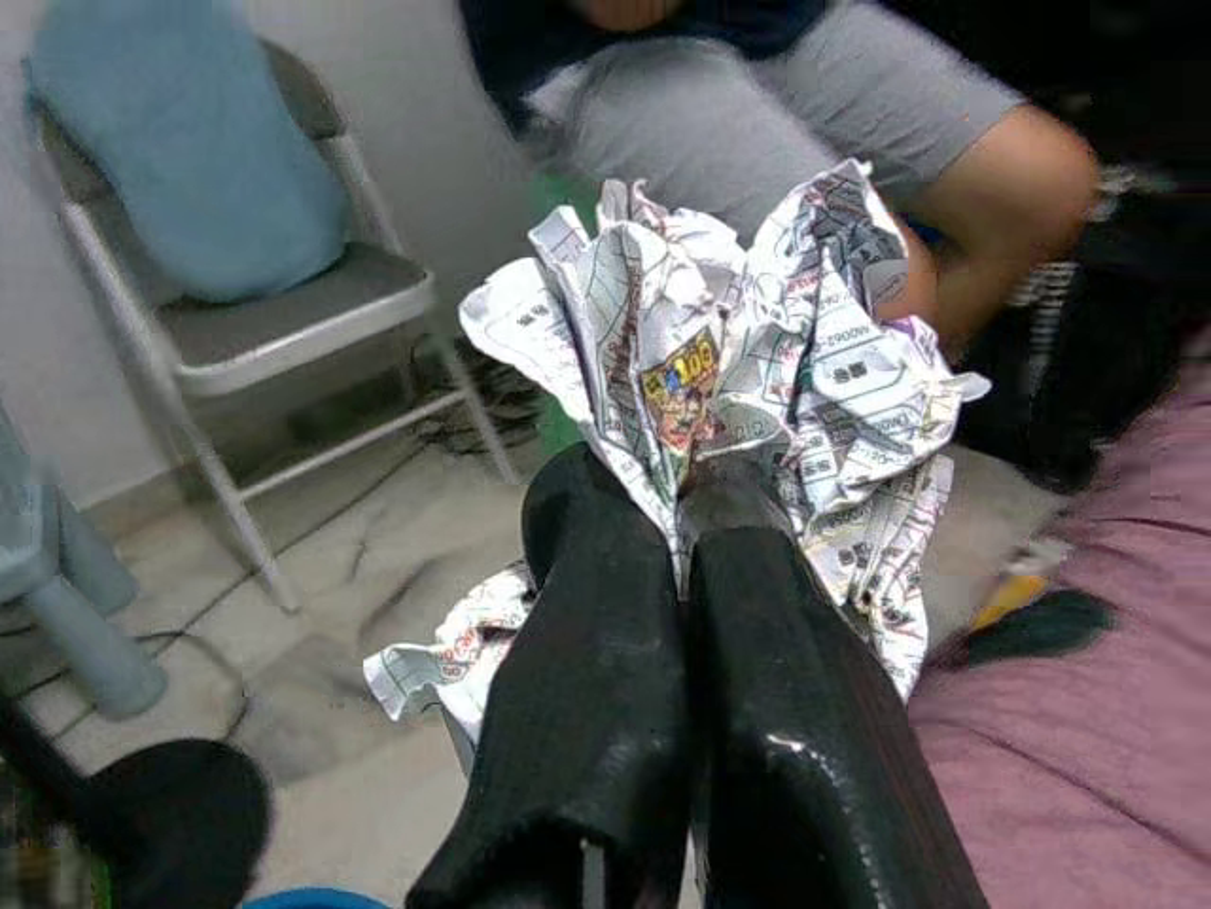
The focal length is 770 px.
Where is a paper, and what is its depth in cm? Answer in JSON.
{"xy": [687, 349], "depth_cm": 9.4}
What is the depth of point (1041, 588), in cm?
49.3
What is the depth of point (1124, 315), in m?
0.94
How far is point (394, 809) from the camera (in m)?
0.87
